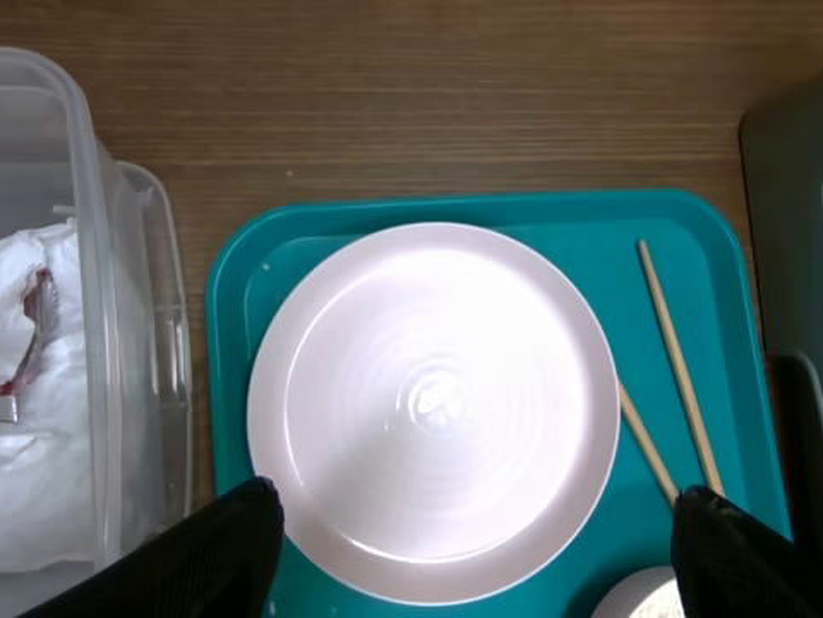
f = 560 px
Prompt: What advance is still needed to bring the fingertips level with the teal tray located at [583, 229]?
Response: 25.2 cm.

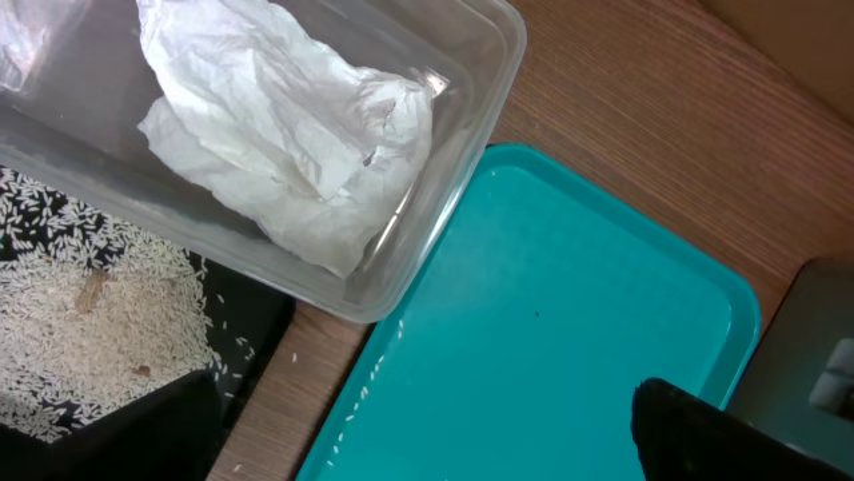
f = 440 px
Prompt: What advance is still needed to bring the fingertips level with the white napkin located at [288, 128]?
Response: 18.2 cm.

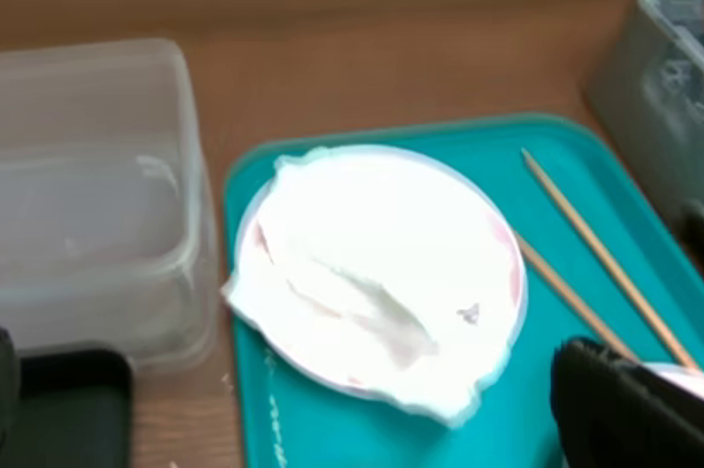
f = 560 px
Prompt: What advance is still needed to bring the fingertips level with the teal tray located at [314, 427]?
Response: 14.8 cm.

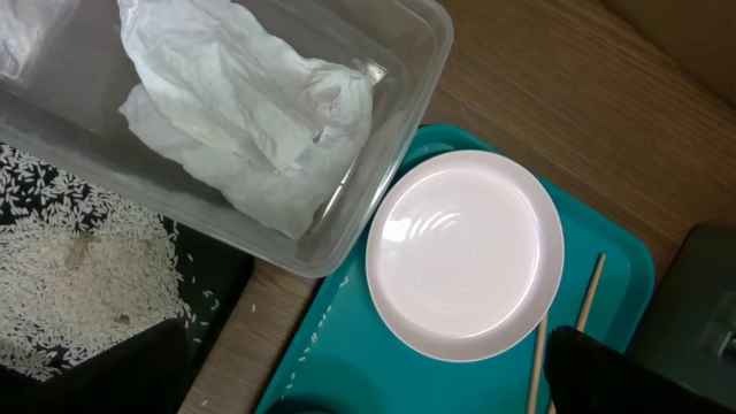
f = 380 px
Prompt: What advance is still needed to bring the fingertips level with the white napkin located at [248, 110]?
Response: 18.2 cm.

